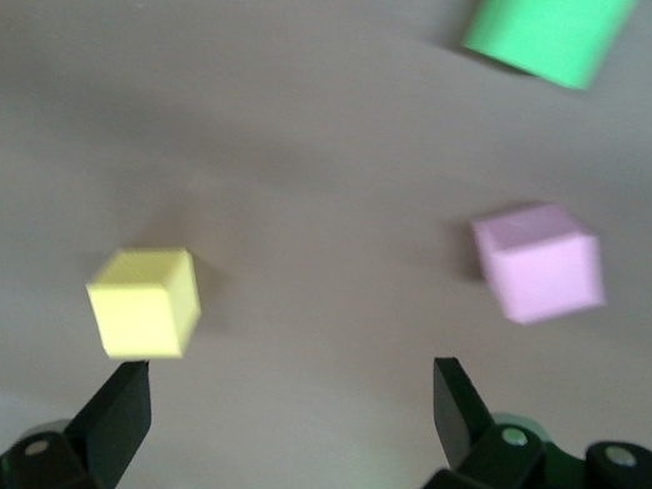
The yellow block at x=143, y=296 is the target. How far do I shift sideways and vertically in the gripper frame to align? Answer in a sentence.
The gripper should go 12.0 centimetres to the left and 3.9 centimetres down.
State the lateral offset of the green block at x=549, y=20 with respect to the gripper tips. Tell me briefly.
Probably 14.8 centimetres to the right.
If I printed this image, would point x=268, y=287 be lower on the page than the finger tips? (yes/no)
No.
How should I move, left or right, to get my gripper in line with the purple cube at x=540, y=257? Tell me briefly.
Going by the photo, right.
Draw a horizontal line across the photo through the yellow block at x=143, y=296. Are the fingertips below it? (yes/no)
Yes.
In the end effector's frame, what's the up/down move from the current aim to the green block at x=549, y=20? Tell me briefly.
14.7 centimetres up in the wrist view.
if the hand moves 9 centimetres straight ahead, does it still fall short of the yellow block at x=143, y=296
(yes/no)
Yes.
